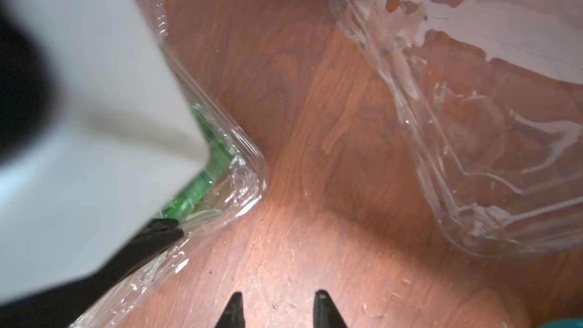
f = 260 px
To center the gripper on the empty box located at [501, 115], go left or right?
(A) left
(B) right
(B) right
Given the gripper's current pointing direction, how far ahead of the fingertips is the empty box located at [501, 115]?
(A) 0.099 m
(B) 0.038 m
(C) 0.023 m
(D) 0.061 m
(D) 0.061 m
